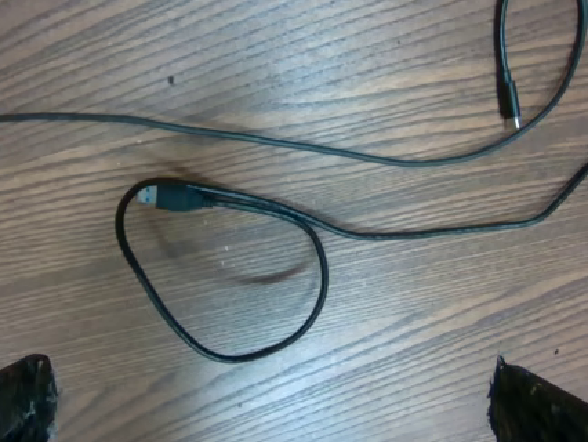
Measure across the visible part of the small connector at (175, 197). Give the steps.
Real span: about 4.3 cm
Edges: (137, 197), (204, 197)
Span in pixels = 204 - 137 = 67 px
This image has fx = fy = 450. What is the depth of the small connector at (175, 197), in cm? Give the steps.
Distance = focal length * real span / span in pixels = 450 * 4.3 / 67 = 28.9 cm
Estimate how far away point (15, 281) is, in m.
0.30
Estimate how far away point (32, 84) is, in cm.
26.7
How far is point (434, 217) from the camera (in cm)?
30.4
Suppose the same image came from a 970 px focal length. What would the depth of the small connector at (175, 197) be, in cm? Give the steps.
Distance = focal length * real span / span in pixels = 970 * 4.3 / 67 = 62.3 cm
